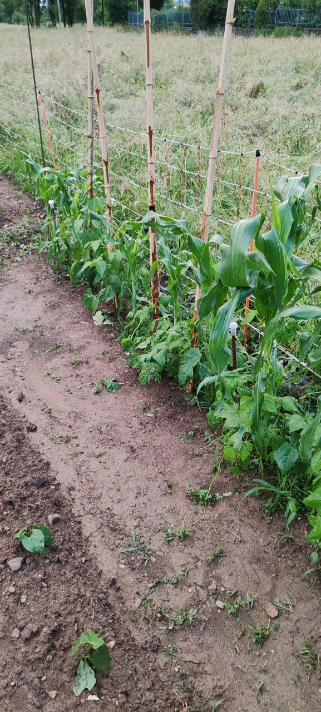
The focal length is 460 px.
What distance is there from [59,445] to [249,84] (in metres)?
6.79

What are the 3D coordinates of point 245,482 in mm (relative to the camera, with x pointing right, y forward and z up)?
(360, 1960, -540)

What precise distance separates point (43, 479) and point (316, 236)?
75.8 inches

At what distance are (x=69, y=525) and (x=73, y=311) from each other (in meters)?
1.72

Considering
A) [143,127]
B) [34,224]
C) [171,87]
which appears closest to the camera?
[34,224]

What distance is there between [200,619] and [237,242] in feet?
4.11

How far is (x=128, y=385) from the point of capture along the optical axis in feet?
8.37

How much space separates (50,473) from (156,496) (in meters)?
0.48

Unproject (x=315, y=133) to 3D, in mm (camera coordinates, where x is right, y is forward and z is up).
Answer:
(1535, 4562, 2206)

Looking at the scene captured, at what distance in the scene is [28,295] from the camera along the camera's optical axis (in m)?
3.41

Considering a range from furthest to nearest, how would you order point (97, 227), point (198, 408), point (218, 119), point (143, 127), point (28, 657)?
point (143, 127), point (97, 227), point (198, 408), point (218, 119), point (28, 657)

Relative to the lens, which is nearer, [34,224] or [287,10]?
[34,224]

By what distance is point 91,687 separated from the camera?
136cm

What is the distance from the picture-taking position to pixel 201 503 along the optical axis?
1906 mm

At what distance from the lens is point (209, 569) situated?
168 cm

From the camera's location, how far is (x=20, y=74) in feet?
31.8

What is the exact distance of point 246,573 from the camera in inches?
65.4

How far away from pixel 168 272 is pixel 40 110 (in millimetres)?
5987

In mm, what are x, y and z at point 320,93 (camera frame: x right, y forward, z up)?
(2188, 6277, 3589)

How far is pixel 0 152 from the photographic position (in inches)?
246

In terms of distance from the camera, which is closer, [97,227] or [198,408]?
[198,408]

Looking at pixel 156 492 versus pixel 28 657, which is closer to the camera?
pixel 28 657

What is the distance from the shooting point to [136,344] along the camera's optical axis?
2.71 meters
